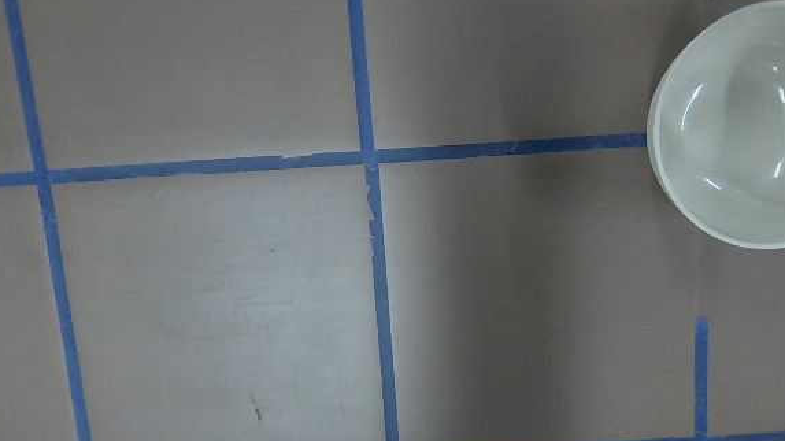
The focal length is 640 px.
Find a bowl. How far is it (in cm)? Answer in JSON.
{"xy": [755, 114], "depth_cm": 45.5}
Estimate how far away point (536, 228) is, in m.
0.468
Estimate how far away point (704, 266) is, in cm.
47.4
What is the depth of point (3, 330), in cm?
48.2
